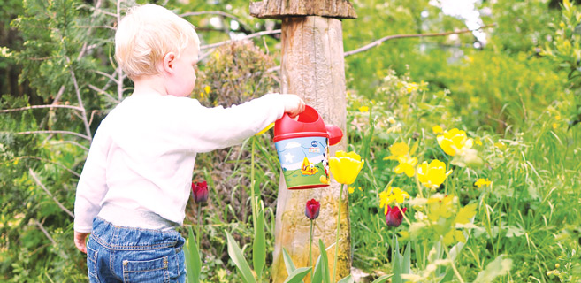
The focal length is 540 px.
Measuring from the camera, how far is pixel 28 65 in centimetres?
289

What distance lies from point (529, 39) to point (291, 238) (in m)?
4.26

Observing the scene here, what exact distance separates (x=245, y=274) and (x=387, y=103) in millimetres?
2429

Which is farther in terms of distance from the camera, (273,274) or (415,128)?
(415,128)

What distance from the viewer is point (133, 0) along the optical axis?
284 cm

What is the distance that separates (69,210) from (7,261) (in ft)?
1.52

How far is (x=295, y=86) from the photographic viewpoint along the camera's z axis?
2.31 metres

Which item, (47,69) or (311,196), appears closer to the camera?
(311,196)

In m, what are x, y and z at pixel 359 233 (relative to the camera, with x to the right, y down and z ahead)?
(0.35, 0.47, 2.78)

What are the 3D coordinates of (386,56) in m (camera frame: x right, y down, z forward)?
(1.04, -0.92, 5.84)

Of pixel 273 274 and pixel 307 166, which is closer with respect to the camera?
pixel 307 166

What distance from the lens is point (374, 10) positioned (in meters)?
6.21

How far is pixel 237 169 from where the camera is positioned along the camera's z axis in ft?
9.81

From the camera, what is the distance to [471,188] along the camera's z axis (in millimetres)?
2869

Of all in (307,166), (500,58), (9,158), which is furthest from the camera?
(500,58)

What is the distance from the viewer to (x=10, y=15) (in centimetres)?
677

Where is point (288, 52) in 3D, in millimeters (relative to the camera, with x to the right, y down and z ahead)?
(-8, -383, 2324)

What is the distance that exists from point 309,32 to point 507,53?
394cm

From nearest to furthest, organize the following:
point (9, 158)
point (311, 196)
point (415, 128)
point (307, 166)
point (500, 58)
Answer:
1. point (307, 166)
2. point (311, 196)
3. point (9, 158)
4. point (415, 128)
5. point (500, 58)

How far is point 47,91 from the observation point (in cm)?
304

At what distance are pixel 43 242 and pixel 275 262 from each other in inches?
71.2

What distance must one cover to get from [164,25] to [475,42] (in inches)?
266

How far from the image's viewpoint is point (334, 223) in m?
2.34
